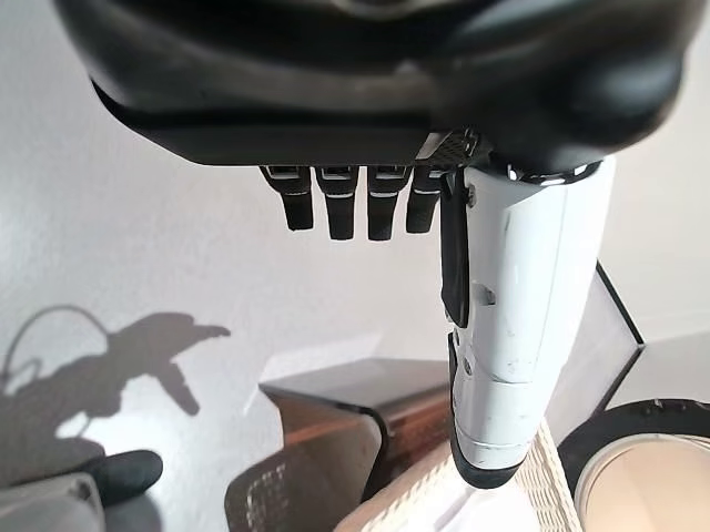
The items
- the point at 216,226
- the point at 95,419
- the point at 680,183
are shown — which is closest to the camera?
the point at 95,419

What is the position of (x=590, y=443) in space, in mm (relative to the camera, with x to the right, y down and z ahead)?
(414, 335, 660)

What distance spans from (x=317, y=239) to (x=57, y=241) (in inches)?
18.69

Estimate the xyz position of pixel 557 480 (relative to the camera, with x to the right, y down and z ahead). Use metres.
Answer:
(0.237, 0.270, 0.443)

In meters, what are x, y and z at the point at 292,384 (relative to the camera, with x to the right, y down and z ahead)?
(-0.141, 0.238, 0.698)

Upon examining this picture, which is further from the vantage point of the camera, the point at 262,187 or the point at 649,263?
the point at 649,263

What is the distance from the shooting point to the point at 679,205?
1501 millimetres

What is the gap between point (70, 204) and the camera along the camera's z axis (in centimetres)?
59.6

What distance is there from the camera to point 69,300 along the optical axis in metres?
0.549

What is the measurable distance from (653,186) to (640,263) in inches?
15.36

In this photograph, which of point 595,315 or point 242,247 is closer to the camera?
point 242,247

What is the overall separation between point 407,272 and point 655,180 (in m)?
1.257

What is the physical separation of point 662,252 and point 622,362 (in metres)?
0.540

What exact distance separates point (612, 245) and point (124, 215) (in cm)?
196.0

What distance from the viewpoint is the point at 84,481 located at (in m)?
0.454

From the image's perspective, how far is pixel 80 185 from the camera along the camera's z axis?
61.4 cm

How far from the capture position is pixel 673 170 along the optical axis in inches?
56.84

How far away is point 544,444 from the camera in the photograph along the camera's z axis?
0.442 metres

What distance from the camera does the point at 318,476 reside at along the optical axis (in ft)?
2.175

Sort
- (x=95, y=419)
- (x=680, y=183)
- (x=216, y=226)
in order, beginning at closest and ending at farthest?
1. (x=95, y=419)
2. (x=216, y=226)
3. (x=680, y=183)

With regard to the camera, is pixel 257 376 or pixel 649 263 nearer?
pixel 257 376

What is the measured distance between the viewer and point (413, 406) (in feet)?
1.309

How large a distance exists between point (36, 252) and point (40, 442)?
0.275 m
